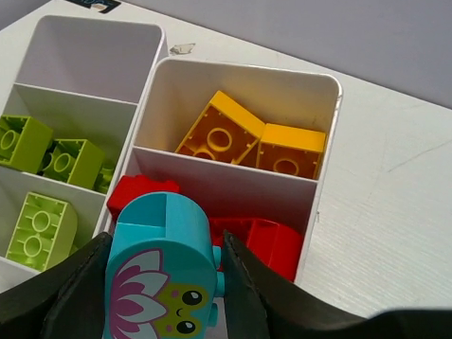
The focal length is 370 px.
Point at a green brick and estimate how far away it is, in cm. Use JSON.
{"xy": [46, 223], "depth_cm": 23.3}
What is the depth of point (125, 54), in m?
0.245
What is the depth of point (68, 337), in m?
0.088
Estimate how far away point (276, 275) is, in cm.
10.2
